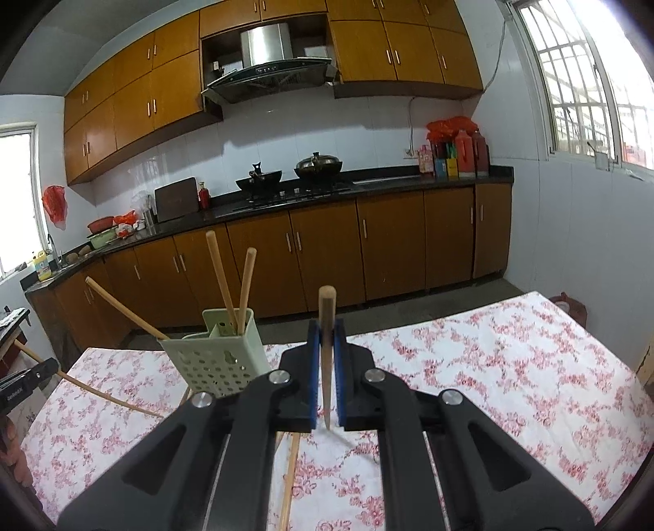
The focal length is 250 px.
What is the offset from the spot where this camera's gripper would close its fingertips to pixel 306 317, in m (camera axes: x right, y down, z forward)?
(-0.127, 0.299, 1.488)

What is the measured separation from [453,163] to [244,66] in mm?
1628

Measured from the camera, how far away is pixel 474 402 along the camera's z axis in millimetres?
260

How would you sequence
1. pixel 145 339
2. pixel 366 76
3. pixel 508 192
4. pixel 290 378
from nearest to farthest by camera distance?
pixel 290 378, pixel 366 76, pixel 508 192, pixel 145 339

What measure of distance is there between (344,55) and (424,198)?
3.478ft

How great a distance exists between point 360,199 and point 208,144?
1.292m

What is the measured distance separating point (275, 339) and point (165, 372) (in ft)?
3.589

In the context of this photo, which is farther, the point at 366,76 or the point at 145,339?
the point at 145,339

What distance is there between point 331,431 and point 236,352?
0.155m

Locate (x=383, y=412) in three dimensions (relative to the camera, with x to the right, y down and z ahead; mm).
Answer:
(17, 43, 64)

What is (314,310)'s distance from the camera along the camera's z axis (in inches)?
62.72

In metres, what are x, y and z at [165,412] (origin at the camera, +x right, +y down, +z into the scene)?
(-0.260, 0.236, 0.294)

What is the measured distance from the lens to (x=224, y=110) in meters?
1.557

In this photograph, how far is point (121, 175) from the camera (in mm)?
1632

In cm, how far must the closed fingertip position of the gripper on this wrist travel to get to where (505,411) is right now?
29.8

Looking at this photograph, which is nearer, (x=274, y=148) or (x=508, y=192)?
(x=508, y=192)

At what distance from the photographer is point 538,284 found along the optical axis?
1.233 meters

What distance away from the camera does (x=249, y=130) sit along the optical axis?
1636 millimetres

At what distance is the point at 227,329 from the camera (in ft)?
1.031

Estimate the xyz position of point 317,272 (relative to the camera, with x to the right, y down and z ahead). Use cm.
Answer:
(-4.9, 3.5, 148.4)

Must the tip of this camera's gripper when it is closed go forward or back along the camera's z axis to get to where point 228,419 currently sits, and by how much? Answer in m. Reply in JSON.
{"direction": "back", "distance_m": 0.064}

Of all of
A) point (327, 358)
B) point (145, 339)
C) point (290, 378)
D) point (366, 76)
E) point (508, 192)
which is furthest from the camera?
point (145, 339)

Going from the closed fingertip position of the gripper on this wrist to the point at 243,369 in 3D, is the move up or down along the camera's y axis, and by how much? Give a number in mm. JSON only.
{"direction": "down", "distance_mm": 91}

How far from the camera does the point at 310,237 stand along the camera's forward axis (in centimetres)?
140.2

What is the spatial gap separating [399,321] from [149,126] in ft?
6.946

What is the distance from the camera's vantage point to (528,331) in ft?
1.138

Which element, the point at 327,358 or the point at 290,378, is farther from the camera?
the point at 327,358
